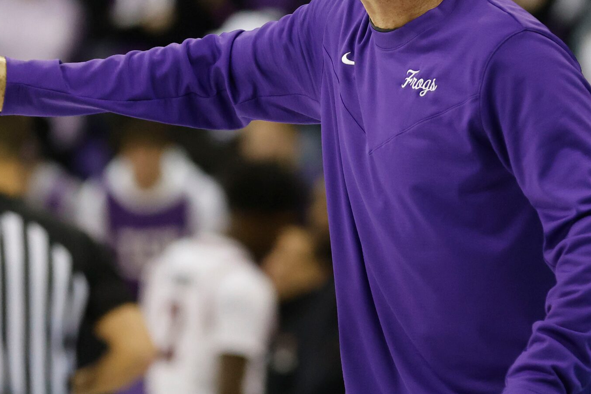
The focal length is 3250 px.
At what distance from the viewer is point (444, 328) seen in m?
6.27

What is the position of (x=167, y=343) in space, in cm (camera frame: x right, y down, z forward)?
(-56, 65, 1441)

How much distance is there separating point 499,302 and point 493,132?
1.08ft

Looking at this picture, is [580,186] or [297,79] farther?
[297,79]

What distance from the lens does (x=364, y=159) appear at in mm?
6604

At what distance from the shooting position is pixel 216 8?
21.8m

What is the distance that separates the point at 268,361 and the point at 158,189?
11.6ft

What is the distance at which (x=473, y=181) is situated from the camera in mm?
6216

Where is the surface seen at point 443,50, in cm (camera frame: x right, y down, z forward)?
(29, -29, 638)

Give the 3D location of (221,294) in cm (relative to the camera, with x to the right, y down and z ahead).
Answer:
(-32, 42, 1400)

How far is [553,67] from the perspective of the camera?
20.0 feet

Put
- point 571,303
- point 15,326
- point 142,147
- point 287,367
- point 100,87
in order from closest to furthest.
point 571,303 → point 100,87 → point 15,326 → point 287,367 → point 142,147

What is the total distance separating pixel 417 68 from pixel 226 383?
7454mm

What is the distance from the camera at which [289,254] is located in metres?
15.2

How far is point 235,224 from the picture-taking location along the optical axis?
15.2 metres

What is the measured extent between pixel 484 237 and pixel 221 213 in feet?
41.7

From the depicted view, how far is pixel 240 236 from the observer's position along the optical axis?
593 inches

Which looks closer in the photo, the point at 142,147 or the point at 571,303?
the point at 571,303

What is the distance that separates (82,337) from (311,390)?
3.01 m

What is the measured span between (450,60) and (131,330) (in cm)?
482

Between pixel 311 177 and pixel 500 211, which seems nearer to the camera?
pixel 500 211

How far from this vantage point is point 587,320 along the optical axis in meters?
5.72

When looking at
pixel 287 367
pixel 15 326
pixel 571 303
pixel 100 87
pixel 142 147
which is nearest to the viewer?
pixel 571 303
